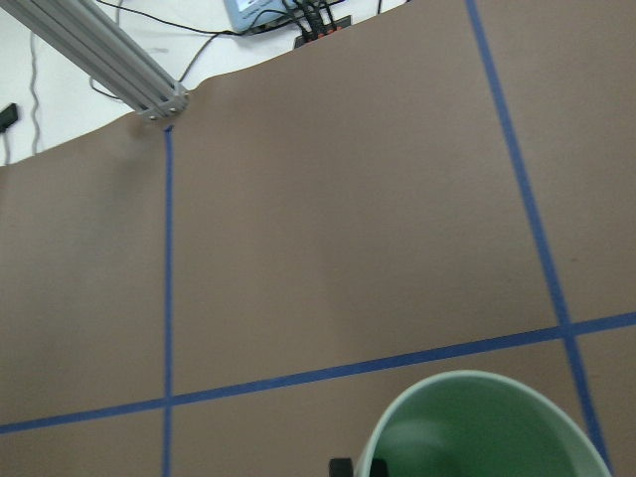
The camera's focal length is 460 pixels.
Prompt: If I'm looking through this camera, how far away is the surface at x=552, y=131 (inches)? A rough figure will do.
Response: Roughly 17 in from the viewpoint.

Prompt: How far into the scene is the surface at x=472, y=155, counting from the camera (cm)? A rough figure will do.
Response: 46 cm.

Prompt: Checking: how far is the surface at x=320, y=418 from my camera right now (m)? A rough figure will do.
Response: 0.41 m, roughly.

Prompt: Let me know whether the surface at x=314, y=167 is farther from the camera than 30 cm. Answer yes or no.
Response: Yes

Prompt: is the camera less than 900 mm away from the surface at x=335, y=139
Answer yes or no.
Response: Yes

